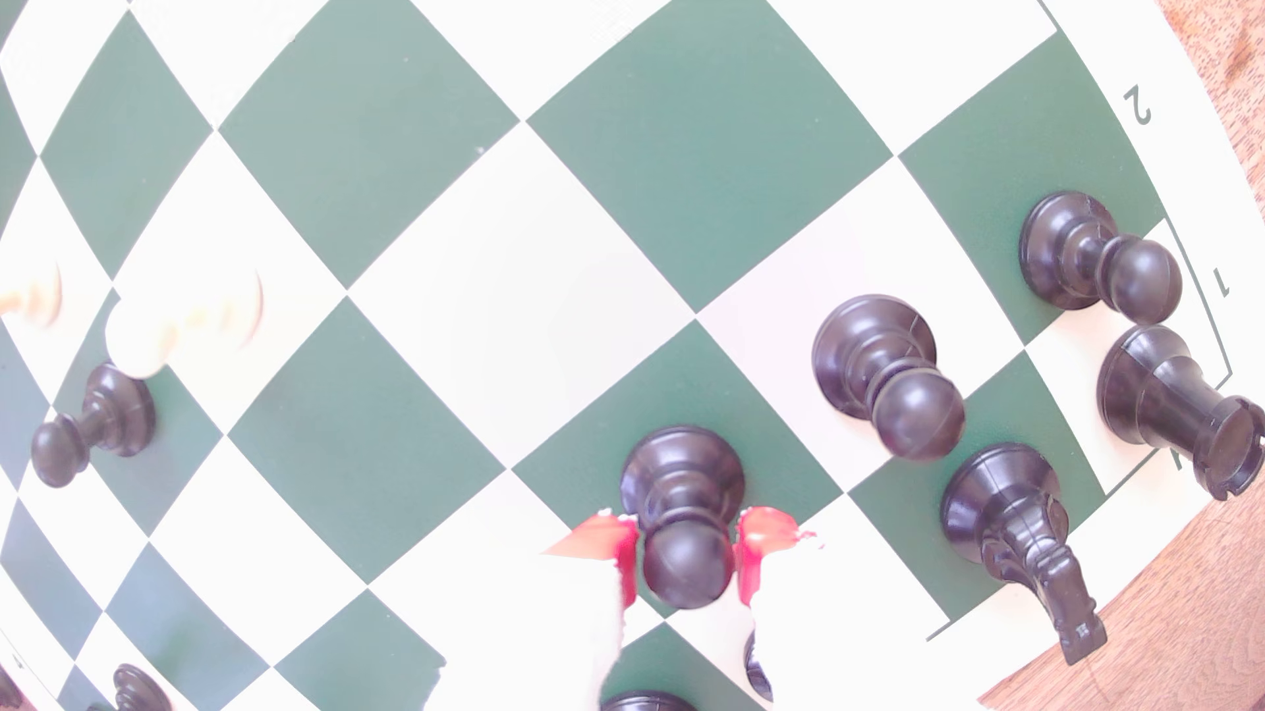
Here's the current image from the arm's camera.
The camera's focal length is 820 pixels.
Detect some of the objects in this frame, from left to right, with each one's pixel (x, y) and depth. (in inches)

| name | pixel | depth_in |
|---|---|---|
| white chess pawn | [35, 294] | 4.1 |
| white chess pawn | [141, 336] | 3.4 |
| green and white chessboard | [498, 247] | 4.3 |

